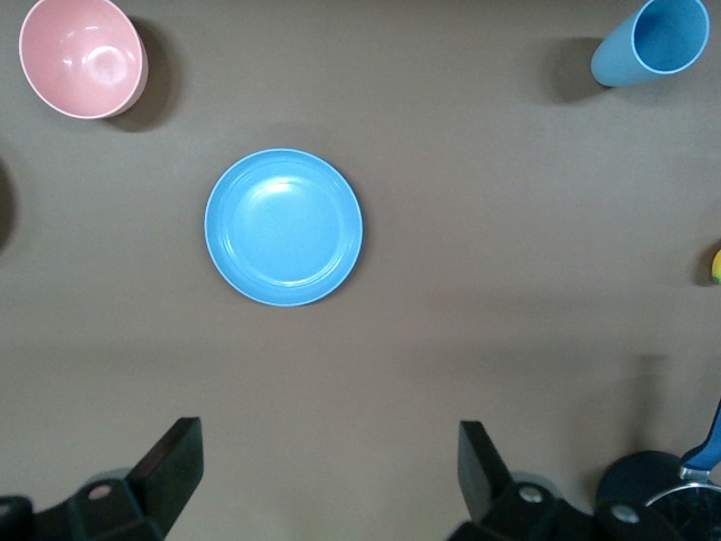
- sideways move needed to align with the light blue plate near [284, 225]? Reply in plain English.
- In the left-right direction, the light blue plate near [284, 225] is displaced from the claw by 0.087 meters left.
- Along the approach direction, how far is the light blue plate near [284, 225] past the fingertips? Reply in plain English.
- Moving straight along its axis, the tool tip reaches the level of the light blue plate near [284, 225] after 0.414 meters.
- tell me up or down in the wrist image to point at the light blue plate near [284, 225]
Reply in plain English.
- To face the light blue plate near [284, 225] head-on, the arm should shift in its camera frame up.
